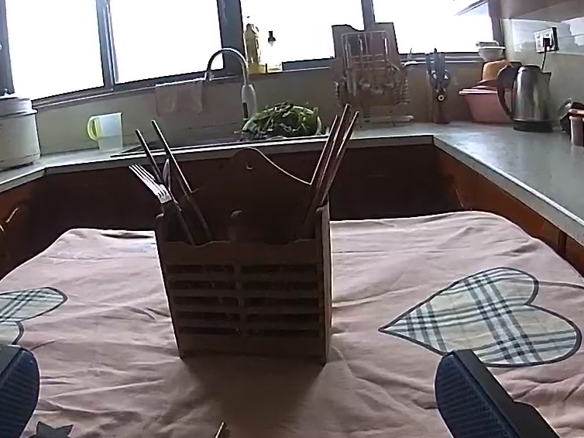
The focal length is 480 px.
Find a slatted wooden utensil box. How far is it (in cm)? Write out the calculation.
Pixel: (238, 297)
Opposite edges: (167, 294), (330, 283)
Apparent span = √((330 - 167)² + (294 - 283)²) = 163 px
Physical span ≈ 14.7 cm
Distance = focal length × physical span / apparent span = 480 × 14.7 / 163 = 43.3 cm
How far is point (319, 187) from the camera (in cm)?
42.5
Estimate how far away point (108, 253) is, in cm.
77.0
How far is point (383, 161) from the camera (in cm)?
149.2
